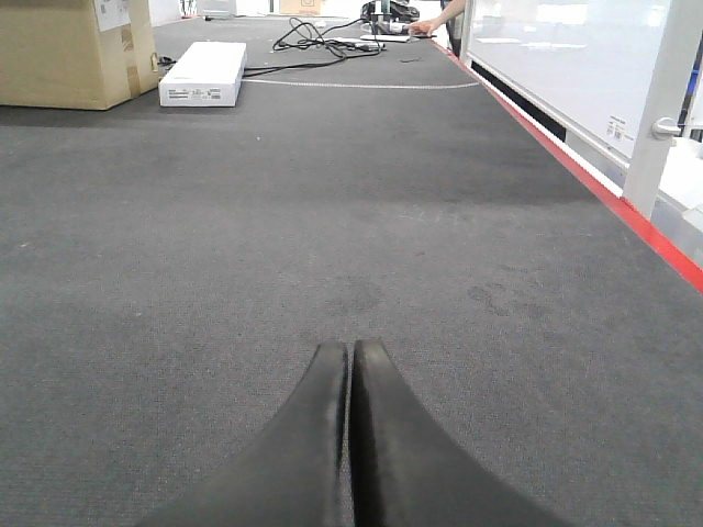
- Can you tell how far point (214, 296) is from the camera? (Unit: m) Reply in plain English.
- It's about 0.446 metres away.
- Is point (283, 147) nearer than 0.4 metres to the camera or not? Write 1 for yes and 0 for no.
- 0
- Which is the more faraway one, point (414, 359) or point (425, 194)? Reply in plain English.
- Point (425, 194) is further away.
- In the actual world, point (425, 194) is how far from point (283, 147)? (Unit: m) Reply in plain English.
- Looks like 0.268 metres.
